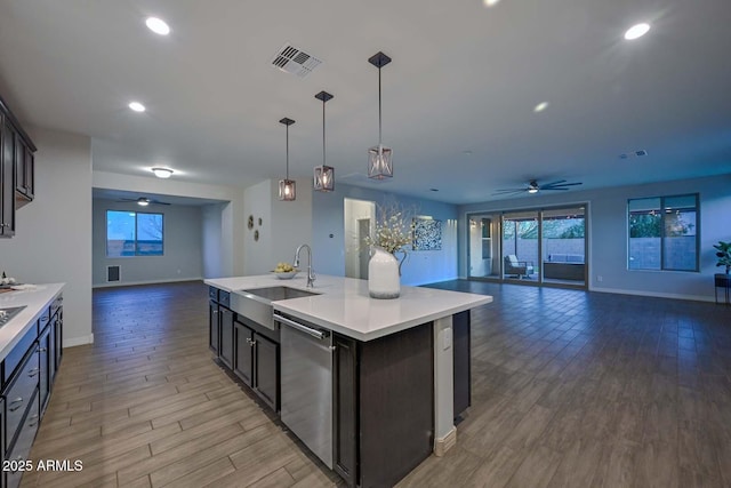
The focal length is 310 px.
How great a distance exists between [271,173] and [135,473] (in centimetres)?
524

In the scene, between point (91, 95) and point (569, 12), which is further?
point (91, 95)

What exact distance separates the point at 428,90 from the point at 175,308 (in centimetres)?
606

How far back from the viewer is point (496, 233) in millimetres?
10102

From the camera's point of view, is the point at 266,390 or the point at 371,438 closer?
the point at 371,438

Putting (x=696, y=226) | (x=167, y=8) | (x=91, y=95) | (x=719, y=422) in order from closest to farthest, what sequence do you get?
(x=167, y=8) < (x=719, y=422) < (x=91, y=95) < (x=696, y=226)

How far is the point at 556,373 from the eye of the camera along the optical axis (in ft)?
9.87

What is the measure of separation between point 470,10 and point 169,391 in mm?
3698

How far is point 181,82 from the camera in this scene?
271 cm

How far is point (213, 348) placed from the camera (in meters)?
3.35

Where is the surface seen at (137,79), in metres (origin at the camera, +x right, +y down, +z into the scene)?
(-1.98, -1.43, 2.65)

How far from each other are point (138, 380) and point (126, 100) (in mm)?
2733

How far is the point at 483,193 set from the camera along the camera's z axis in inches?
338

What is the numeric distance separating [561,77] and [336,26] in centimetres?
197

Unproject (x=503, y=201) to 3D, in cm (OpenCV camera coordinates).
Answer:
(432, -133, 958)

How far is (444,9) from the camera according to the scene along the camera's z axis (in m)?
1.87

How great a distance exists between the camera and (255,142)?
432 cm

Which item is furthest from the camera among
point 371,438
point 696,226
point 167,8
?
point 696,226

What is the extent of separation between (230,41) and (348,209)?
744 centimetres

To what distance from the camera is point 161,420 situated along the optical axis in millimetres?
2262

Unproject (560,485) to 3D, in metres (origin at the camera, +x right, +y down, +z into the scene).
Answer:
(1.05, 1.30, 1.64)

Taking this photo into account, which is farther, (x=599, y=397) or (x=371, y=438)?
(x=599, y=397)

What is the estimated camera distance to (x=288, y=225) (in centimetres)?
662
